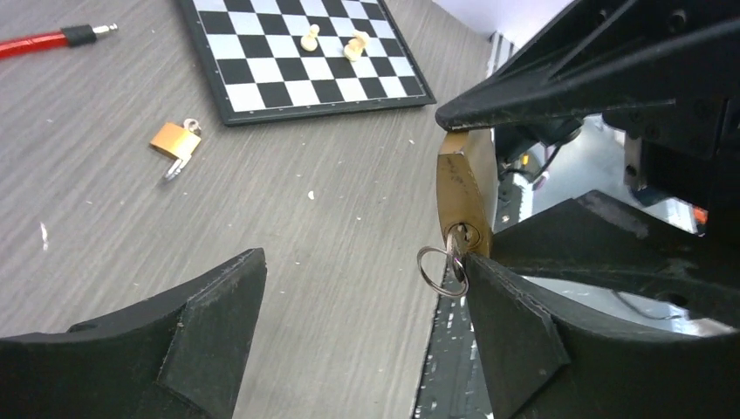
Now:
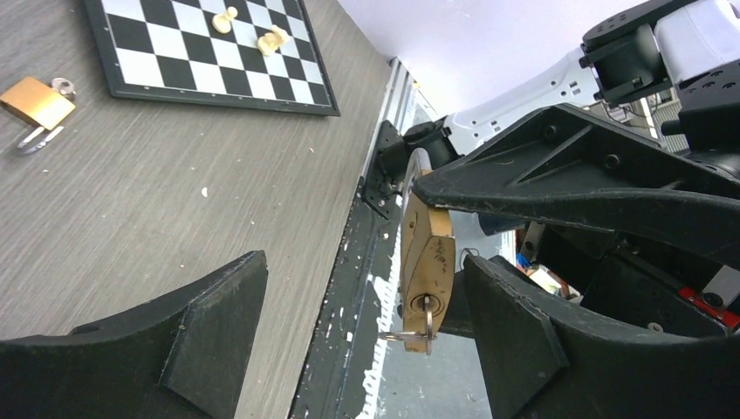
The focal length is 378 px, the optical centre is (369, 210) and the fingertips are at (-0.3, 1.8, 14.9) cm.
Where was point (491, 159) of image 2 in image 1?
[527, 69]
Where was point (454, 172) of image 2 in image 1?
[478, 92]
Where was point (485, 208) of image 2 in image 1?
[505, 117]
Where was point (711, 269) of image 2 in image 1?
out of view
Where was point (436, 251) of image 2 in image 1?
[450, 172]
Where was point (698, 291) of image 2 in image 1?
out of view
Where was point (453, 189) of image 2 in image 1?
[469, 107]
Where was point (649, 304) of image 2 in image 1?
out of view
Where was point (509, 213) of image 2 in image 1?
[534, 116]
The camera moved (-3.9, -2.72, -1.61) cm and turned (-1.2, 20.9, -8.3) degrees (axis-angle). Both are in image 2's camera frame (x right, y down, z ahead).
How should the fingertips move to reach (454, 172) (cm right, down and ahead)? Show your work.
Match in image 1: (478, 92)
Lens distortion: small
With the camera's turn undone = (478, 92) rotated by (1.2, -20.9, 8.3) degrees = (354, 95)
Shift in x = 354 - 454 = -100 px
Pixels from centre = 354 - 369 = -15 px
Depth = (focal length * move right - pixels from centre * move ahead) / shift = (378 * (-3.9) - (-15) * (-1.61)) / (-100) = (-1474.2 - 24.15) / (-100) = -1498.35 / (-100) = 15.0 cm
Right of the camera = (x - centre x) * depth / focal length = (454 - 369) * 15.0 / 378 = 3.4 cm
Down from the camera = (y - centre y) * depth / focal length = (172 - 210) * 15.0 / 378 = -1.5 cm
From the fingertips = (right, down, depth) - fingertips = (3.4, -1.5, 15.0) - (-0.3, 1.8, 14.9) = (3.7, -3.3, 0.1) cm
Is that point where the fingertips would close? no
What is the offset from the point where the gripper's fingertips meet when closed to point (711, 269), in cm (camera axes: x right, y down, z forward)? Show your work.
Match in image 1: out of view, so can't triangulate
Estimated depth ~ 15.2 cm
Right of the camera ~ 13.9 cm
Down from the camera ~ 2.4 cm
From the fingertips = (right, down, depth) - fingertips = (13.9, 2.4, 15.2) - (-0.3, 1.8, 14.9) = (14.2, 0.6, 0.3) cm
Is that point where the fingertips would close? no
